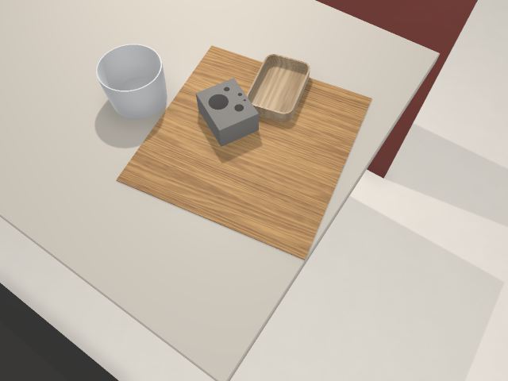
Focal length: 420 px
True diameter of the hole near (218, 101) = 4 cm
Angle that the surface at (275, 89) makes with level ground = 0 deg
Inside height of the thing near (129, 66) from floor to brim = 8 cm
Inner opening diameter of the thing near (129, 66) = 11 cm
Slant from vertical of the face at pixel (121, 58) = 2 deg
